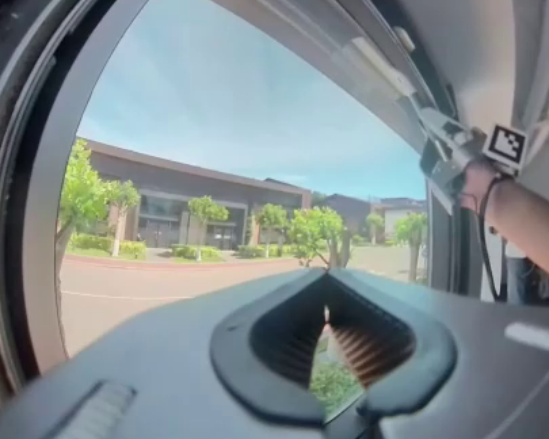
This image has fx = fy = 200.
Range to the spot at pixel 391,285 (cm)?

8.7

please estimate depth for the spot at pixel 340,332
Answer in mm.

103

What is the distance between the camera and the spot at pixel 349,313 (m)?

0.093

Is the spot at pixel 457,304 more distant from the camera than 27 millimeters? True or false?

true

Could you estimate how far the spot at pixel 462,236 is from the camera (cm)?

45.7

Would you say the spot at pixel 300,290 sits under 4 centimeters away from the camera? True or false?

false

